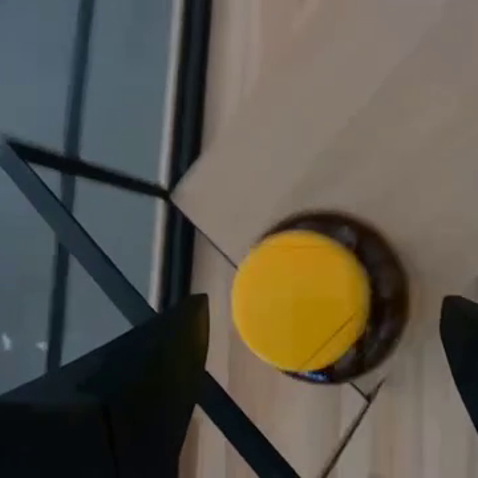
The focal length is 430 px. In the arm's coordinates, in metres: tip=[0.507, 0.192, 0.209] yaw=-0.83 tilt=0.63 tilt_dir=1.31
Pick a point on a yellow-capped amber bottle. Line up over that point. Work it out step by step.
Yellow-capped amber bottle: at (312, 298)
Spot straight below the gripper: (360, 317)
Offset right in the picture: about -0.014 m
Offset up in the picture: about 0.006 m
Picture right, in the arm's axes = (cos(yaw), sin(yaw)) = (cos(-0.83), sin(-0.83)) = (0.675, -0.738)
Picture up, in the arm's axes = (-sin(yaw), cos(yaw)) = (0.738, 0.675)
Move = offset right * picture right + offset up * picture up = -0.014 * (0.675, -0.738) + 0.006 * (0.738, 0.675) = (-0.005, 0.014) m
Goal = tip + move = (0.507, 0.192) + (-0.005, 0.014) = (0.502, 0.206) m
Length of the move = sqrt((-0.005)^2 + 0.014^2) = 0.015 m
Already lined up (within 0.02 m)? 0.015 < 0.02, so yes
